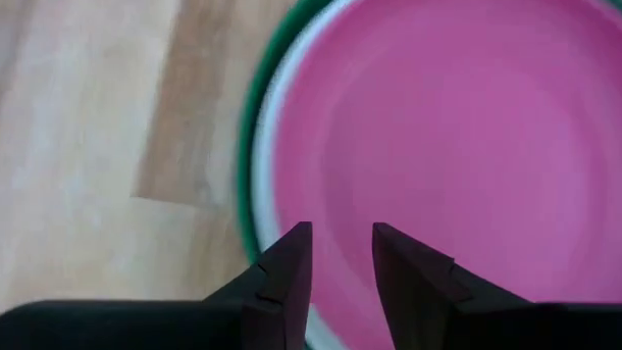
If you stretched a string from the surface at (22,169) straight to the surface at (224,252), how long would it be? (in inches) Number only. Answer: 4.2
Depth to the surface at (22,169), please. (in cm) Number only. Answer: 16.3
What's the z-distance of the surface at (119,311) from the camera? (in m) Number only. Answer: 0.034
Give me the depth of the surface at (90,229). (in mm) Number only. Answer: 165
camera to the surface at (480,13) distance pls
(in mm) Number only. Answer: 173
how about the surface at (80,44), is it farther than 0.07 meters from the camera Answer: Yep
